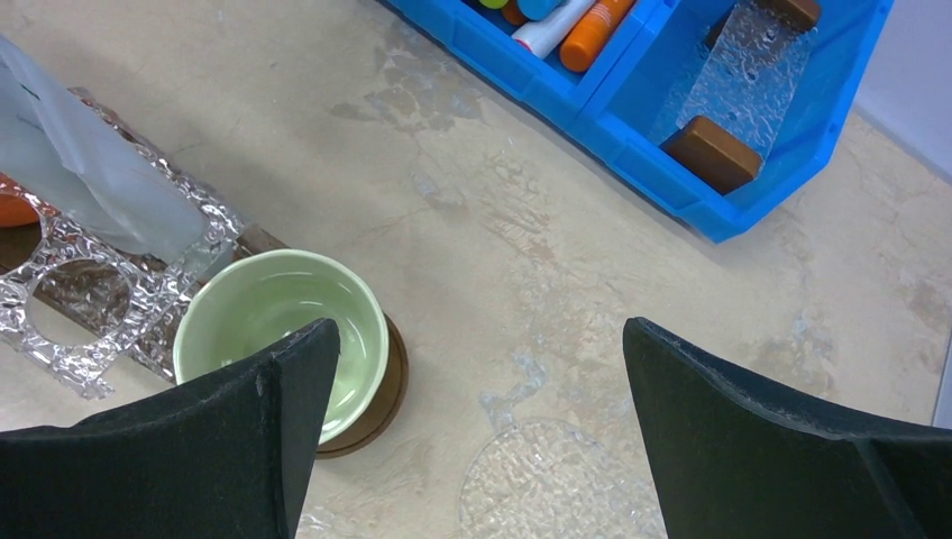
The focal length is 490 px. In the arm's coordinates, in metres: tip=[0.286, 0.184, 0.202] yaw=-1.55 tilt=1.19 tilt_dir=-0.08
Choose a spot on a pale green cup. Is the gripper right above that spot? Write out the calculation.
Pale green cup: at (282, 289)
Going straight down, the gripper lands at: (416, 376)
Error right in the picture ~ -0.075 m
Error up in the picture ~ 0.034 m
Picture right, in the arm's axes = (cos(yaw), sin(yaw)) = (cos(-1.55), sin(-1.55)) = (0.021, -1.000)
Picture up, in the arm's axes = (-sin(yaw), cos(yaw)) = (1.000, 0.021)
Move = error right * picture right + error up * picture up = -0.075 * (0.021, -1.000) + 0.034 * (1.000, 0.021) = (0.032, 0.076) m
Target = tip + move = (0.286, 0.184) + (0.032, 0.076) = (0.318, 0.260) m
Distance to move = sqrt(0.032**2 + 0.076**2) = 0.082 m
Lined up (within 0.02 m)? 0.082 >= 0.02, so no
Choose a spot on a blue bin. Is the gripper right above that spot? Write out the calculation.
Blue bin: at (600, 106)
Going straight down, the gripper lands at: (416, 376)
Error right in the picture ~ 0.115 m
Error up in the picture ~ 0.185 m
Picture right, in the arm's axes = (cos(yaw), sin(yaw)) = (cos(-1.55), sin(-1.55)) = (0.021, -1.000)
Picture up, in the arm's axes = (-sin(yaw), cos(yaw)) = (1.000, 0.021)
Move = error right * picture right + error up * picture up = 0.115 * (0.021, -1.000) + 0.185 * (1.000, 0.021) = (0.187, -0.111) m
Target = tip + move = (0.286, 0.184) + (0.187, -0.111) = (0.473, 0.073) m
Distance to move = sqrt(0.187**2 + (-0.111)**2) = 0.217 m
Lined up (within 0.02 m)? 0.217 >= 0.02, so no
